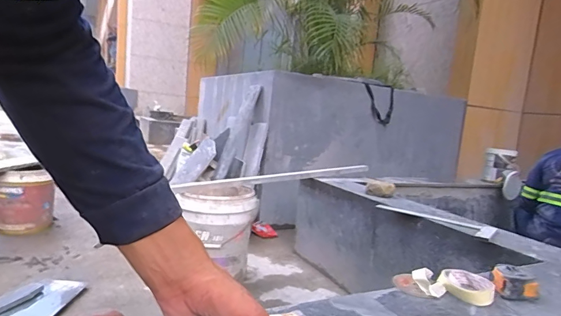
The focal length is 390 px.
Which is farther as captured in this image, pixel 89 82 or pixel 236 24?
pixel 236 24

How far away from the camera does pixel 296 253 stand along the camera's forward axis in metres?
2.01

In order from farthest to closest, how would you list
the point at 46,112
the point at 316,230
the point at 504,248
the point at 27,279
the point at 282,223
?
the point at 282,223 > the point at 316,230 > the point at 27,279 > the point at 504,248 > the point at 46,112

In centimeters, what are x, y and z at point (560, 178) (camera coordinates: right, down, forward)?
(145.9, 10.9, 202.1)

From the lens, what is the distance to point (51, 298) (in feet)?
4.52

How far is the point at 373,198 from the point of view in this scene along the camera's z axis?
151.3cm

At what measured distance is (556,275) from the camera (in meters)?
0.84

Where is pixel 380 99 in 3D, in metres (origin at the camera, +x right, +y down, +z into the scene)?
(0.701, -0.410, 2.723)

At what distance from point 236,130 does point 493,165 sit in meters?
1.75

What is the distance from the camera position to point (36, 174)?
2093 millimetres

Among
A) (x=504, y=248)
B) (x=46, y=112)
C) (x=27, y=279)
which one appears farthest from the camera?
(x=27, y=279)

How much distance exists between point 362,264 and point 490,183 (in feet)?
4.96

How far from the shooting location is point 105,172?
0.33m

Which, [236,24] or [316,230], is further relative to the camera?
[236,24]

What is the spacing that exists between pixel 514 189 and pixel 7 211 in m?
2.90

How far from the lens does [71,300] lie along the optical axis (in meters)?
1.42

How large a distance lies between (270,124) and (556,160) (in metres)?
1.57

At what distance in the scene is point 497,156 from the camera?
2.55 meters

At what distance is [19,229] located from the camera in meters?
2.09

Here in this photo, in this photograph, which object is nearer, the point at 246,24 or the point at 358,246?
the point at 358,246

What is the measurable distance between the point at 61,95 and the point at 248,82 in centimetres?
237.8

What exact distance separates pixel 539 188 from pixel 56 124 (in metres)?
2.49

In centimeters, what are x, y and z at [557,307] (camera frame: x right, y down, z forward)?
(49.1, 26.5, 68.2)
